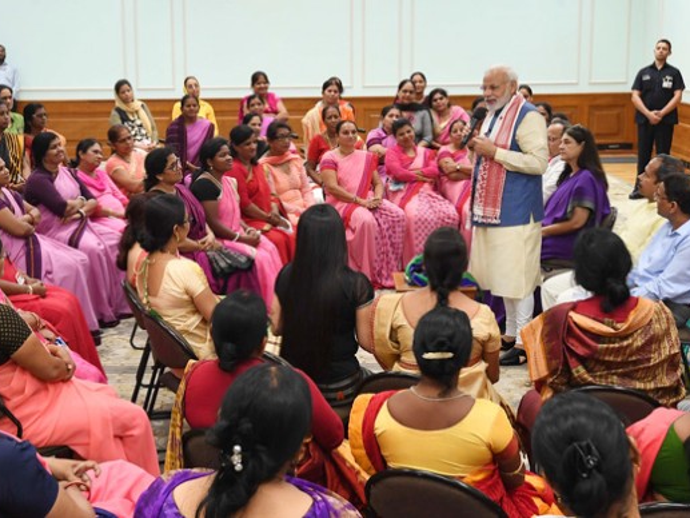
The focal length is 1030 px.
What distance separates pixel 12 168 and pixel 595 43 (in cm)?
843

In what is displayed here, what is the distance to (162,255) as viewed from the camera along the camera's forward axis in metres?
4.05

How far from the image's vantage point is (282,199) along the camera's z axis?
696 cm

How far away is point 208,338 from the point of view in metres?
3.98

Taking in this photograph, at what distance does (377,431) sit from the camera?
258 cm

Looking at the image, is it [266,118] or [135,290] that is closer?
[135,290]

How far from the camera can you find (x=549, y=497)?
2781 mm

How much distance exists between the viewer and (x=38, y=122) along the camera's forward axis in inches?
290

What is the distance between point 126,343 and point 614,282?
10.5ft

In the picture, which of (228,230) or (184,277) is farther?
(228,230)

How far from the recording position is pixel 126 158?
6.88m

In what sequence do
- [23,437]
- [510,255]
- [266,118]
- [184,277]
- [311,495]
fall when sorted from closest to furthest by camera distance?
[311,495], [23,437], [184,277], [510,255], [266,118]

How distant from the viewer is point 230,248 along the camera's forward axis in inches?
226

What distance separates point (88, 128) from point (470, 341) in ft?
35.1

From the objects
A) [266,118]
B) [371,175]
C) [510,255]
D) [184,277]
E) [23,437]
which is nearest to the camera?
[23,437]

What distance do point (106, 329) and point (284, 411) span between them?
4.27 meters

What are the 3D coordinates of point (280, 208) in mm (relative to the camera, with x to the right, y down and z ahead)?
(-421, -329, 6800)

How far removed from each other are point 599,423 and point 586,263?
155cm

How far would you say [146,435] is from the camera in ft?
11.3

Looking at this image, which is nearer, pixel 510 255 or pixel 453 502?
pixel 453 502

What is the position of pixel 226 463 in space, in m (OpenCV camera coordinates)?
(-0.22, 0.38, 1.92)

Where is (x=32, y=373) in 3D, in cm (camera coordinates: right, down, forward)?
(-99, 36, 327)

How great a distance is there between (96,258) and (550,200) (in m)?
2.59
